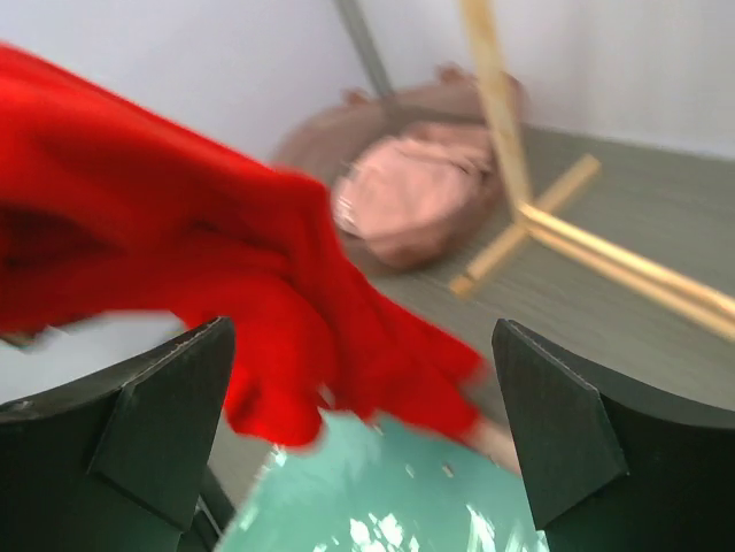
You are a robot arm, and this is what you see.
Operator: whats the distance gripper tips -> the red garment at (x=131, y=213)
In centimetres, please. Use a full sentence.
Robot: Measured at the fingertips, my distance to the red garment is 12.3cm.
Operator: Measure the sideways offset of the glossy green sheet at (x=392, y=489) from the jaws. In centimetres, please. Use a full sentence.
Robot: I need to move sideways to line up with the glossy green sheet, and the move is 2.6cm right.
Operator: How far forward along the gripper's axis does the glossy green sheet sit relative to the gripper's fingertips in centimetres? Use a full sentence.
Robot: The along-axis distance from the fingertips to the glossy green sheet works out to 4.2cm.
